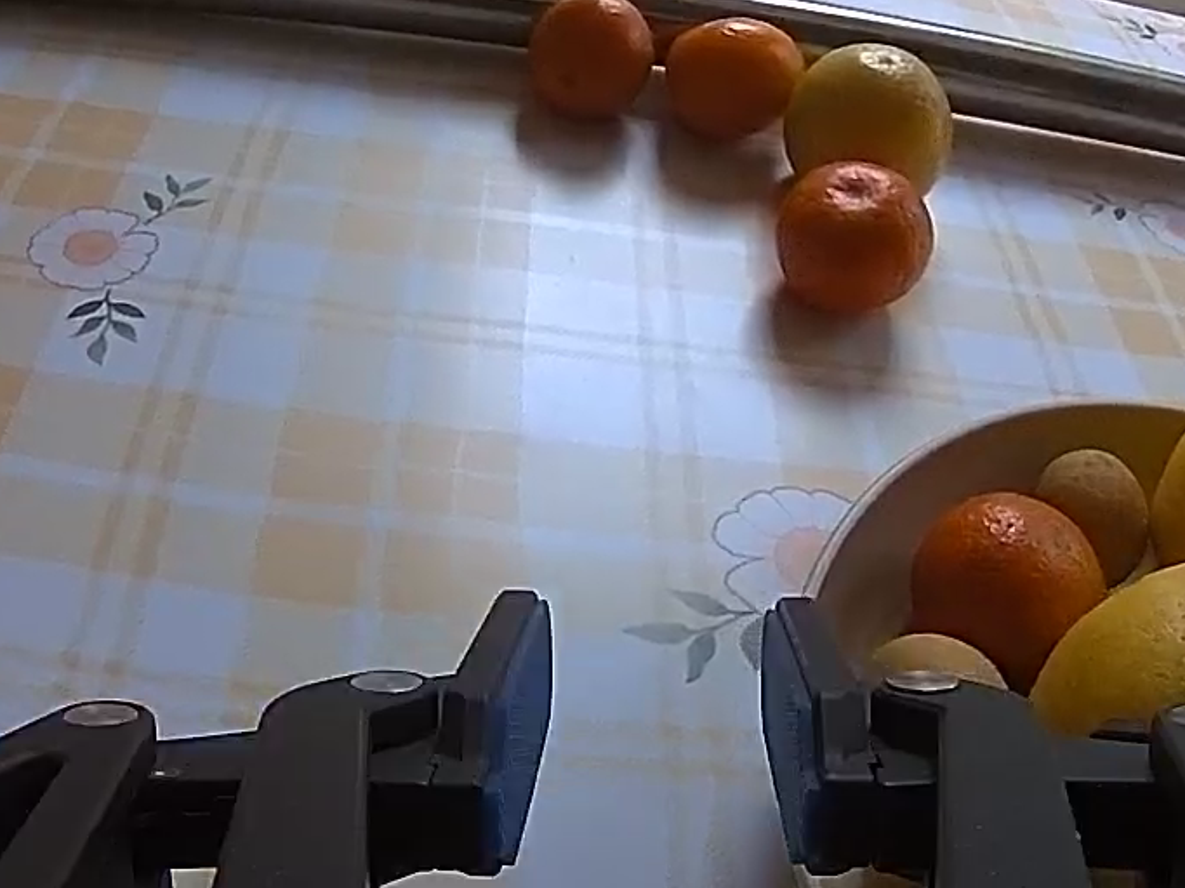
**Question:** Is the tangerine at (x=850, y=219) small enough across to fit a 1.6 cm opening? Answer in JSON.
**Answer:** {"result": false}

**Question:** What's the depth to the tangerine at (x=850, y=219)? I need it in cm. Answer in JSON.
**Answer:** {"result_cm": 30.8}

